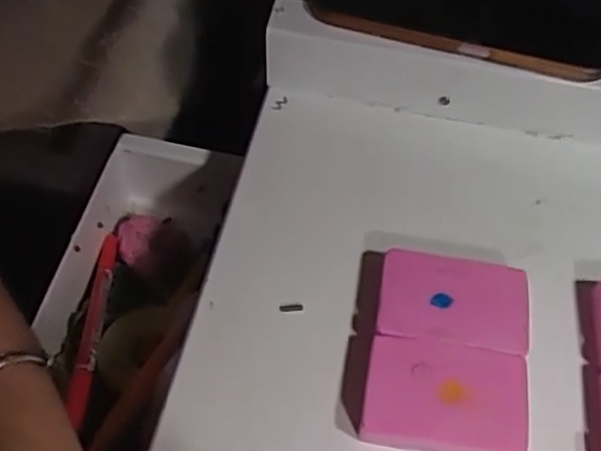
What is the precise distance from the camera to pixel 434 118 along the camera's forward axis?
40.0cm

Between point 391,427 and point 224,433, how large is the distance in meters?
0.07

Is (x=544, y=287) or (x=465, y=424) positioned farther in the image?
(x=544, y=287)

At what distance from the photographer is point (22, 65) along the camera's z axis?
1.903 ft

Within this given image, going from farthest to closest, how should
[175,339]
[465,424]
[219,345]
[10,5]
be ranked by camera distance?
1. [10,5]
2. [175,339]
3. [219,345]
4. [465,424]

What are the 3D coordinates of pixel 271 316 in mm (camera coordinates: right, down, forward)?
(-14, 44, 334)

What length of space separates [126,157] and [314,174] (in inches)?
5.39

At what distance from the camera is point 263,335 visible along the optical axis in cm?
33.0

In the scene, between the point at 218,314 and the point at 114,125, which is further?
the point at 114,125

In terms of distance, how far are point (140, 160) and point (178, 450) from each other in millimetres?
206

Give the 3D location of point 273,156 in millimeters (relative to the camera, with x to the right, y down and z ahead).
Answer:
(-15, -38, 385)

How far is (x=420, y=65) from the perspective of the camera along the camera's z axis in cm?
37.5

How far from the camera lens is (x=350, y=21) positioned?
0.37 meters

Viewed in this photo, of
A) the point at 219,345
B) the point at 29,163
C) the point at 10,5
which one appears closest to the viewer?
the point at 219,345

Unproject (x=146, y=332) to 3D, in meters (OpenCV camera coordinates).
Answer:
(-0.090, 0.063, 0.410)

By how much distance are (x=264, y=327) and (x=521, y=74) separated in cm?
18.9

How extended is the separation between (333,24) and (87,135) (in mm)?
201

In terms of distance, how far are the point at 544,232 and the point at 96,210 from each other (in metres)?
0.26

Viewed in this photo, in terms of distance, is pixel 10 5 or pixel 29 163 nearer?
pixel 29 163

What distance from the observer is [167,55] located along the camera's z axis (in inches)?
20.62

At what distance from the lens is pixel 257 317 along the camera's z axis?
33.4 centimetres

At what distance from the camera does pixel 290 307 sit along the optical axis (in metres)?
0.34

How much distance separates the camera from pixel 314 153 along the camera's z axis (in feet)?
1.27
